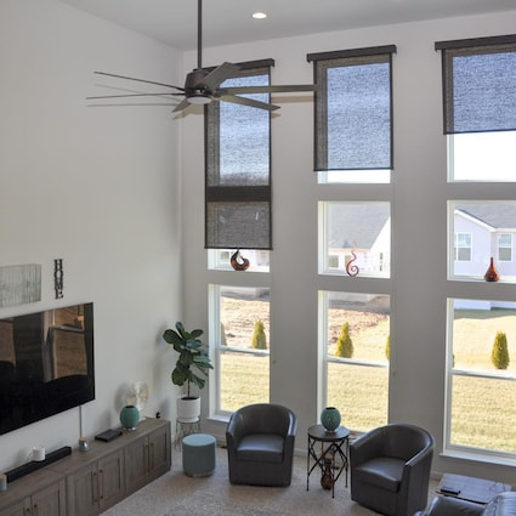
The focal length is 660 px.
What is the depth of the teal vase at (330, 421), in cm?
710.9
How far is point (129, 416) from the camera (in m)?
7.34
